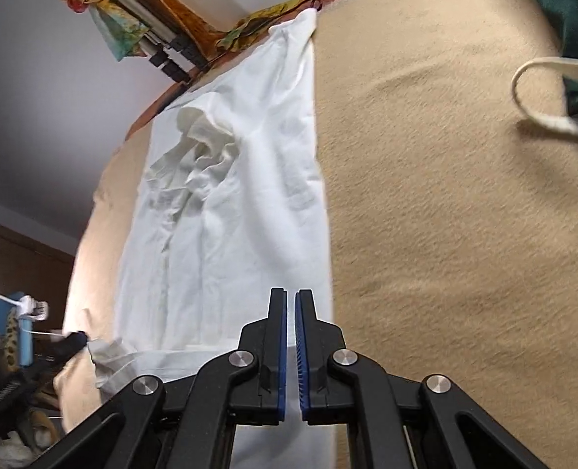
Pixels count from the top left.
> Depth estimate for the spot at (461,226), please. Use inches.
4.8 inches
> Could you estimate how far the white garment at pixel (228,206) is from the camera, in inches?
8.4 inches
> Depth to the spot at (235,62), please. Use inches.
13.2 inches
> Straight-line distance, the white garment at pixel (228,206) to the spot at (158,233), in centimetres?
9.7 centimetres
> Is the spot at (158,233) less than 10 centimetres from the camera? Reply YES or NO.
NO
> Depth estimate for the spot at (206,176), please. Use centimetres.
23.9 centimetres
